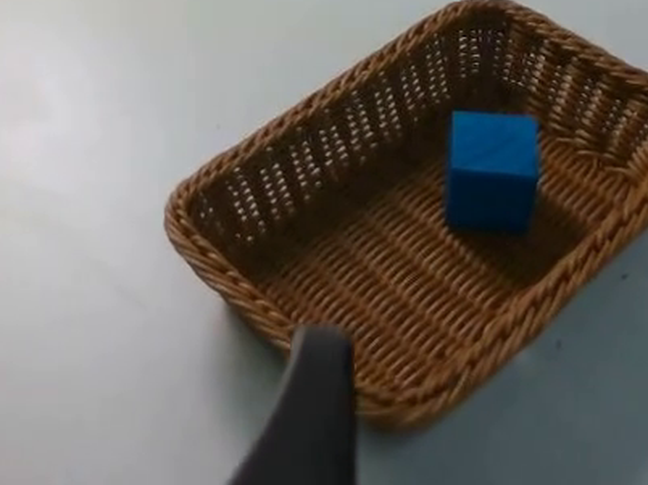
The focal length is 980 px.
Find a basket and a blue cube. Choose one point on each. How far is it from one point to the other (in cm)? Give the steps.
Basket: pixel (313, 224), depth ~ 61.8 cm
Blue cube: pixel (492, 149), depth ~ 58.7 cm
Offset in the image plane ~ 11.7 cm
Depth offset = 61.8 - 58.7 = 3.1 cm
Distance = sqrt(offset in the image plane**2 + depth offset**2) = sqrt(11.7**2 + 3.1**2) = 12.1 cm
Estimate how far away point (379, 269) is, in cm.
59.2
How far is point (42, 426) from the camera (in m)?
0.53
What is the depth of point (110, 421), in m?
0.53
